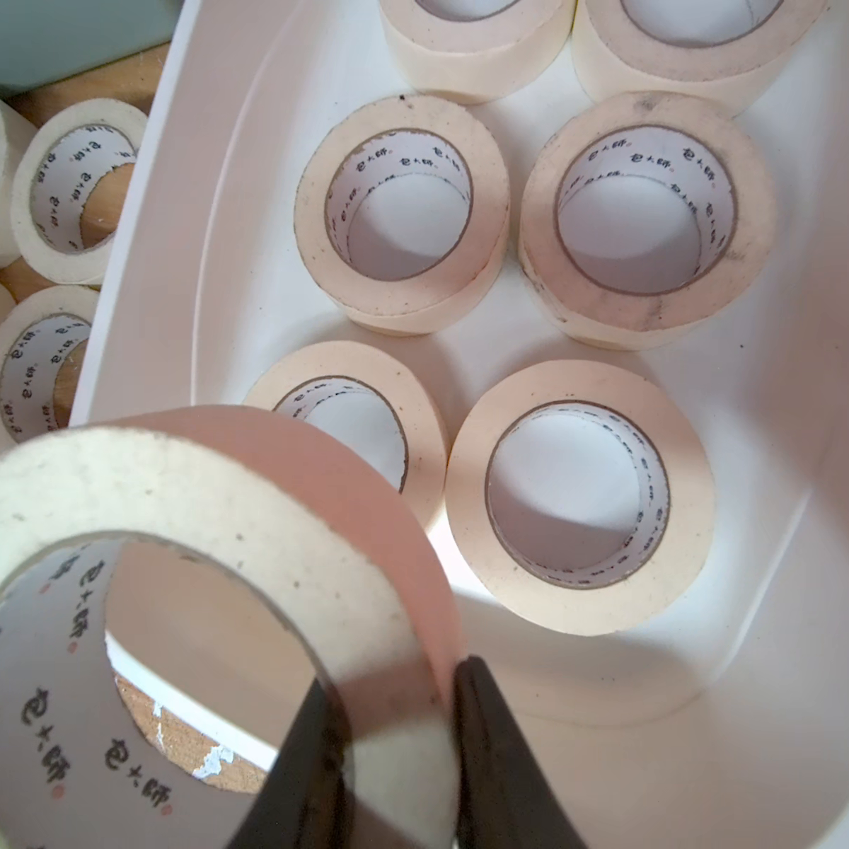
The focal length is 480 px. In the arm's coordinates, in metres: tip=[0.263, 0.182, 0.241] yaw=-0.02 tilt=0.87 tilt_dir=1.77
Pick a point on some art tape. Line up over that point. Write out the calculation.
Art tape: at (603, 596)
Going straight down, the gripper lands at: (407, 688)
Error right in the picture: about 0.053 m
Error up in the picture: about 0.021 m
Picture right, in the arm's axes = (cos(yaw), sin(yaw)) = (cos(-0.02), sin(-0.02)) = (1.000, -0.020)
Picture up, in the arm's axes = (-sin(yaw), cos(yaw)) = (0.020, 1.000)
Move = error right * picture right + error up * picture up = 0.053 * (1.000, -0.020) + 0.021 * (0.020, 1.000) = (0.053, 0.020) m
Goal = tip + move = (0.263, 0.182) + (0.053, 0.020) = (0.316, 0.202) m
Distance to move = sqrt(0.053^2 + 0.020^2) = 0.057 m
Lined up before moving (within 0.02 m)? 0.057 >= 0.02, so no
